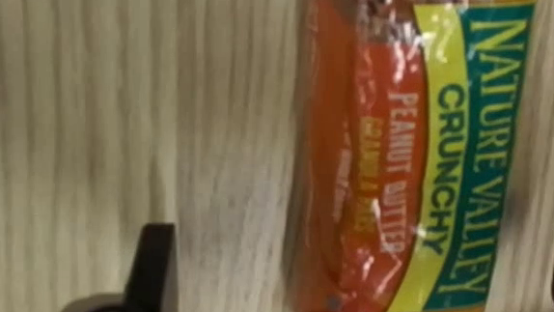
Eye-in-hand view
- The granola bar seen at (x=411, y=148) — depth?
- 13.9 cm
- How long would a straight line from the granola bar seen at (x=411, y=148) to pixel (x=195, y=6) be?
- 5.4 cm
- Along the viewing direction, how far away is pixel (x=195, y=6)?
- 14.9 cm
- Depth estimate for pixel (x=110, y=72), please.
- 15.1 cm
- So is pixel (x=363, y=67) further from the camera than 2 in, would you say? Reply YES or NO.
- YES
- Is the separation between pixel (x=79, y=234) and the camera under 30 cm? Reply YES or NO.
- YES
